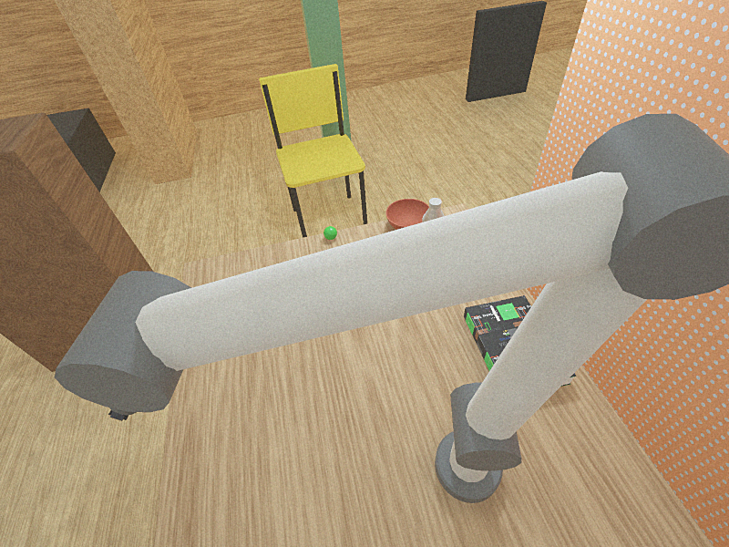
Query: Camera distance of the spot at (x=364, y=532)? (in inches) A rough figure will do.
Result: 25 in.
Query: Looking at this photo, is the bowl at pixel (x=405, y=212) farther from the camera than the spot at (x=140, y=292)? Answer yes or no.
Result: Yes.
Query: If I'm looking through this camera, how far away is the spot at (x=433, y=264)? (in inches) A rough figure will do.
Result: 10 in.
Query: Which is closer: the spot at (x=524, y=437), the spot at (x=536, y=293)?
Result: The spot at (x=524, y=437).
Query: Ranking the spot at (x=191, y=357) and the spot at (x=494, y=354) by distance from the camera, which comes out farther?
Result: The spot at (x=494, y=354).
